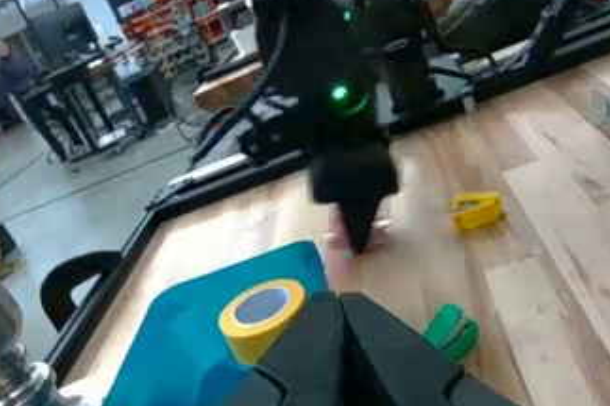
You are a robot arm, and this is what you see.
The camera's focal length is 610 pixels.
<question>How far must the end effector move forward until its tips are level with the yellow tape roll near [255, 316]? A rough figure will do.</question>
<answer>26 centimetres</answer>
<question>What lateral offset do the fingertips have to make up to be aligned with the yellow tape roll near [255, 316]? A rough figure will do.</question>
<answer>3 centimetres left</answer>
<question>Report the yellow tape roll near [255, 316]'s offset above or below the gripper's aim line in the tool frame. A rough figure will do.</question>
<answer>14 centimetres down</answer>
